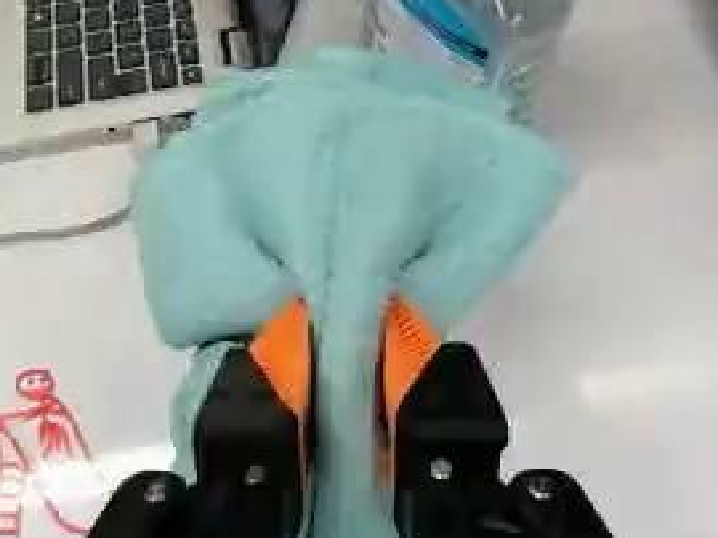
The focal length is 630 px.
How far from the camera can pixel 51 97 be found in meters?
0.353

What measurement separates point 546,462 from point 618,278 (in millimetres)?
102

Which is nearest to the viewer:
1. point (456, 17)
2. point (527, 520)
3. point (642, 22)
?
point (527, 520)

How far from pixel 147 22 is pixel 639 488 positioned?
14.27 inches

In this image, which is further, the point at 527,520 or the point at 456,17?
the point at 456,17

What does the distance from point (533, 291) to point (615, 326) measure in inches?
1.69

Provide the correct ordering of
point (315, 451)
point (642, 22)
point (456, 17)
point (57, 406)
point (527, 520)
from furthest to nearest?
point (642, 22) → point (57, 406) → point (456, 17) → point (315, 451) → point (527, 520)

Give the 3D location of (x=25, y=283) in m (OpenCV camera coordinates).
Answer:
(-0.173, 0.007, 0.325)

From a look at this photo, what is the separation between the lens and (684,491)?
0.979 ft

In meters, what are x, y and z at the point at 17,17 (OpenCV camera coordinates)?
(-0.211, -0.155, 0.374)

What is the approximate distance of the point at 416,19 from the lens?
0.273 meters

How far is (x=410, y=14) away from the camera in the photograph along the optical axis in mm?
274

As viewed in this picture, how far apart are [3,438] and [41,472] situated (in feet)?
0.083

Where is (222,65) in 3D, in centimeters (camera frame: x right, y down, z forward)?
(-8.1, -12.0, 36.3)

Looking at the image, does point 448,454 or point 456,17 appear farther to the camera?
point 456,17

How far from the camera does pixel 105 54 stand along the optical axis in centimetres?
36.5

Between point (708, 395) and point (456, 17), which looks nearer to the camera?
point (456, 17)

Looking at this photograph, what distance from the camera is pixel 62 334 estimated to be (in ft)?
1.036

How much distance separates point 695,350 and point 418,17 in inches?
8.27

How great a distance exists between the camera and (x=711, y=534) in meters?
0.292

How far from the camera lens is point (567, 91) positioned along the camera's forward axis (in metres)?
0.379

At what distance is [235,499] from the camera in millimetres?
125

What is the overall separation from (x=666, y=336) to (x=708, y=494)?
72 mm
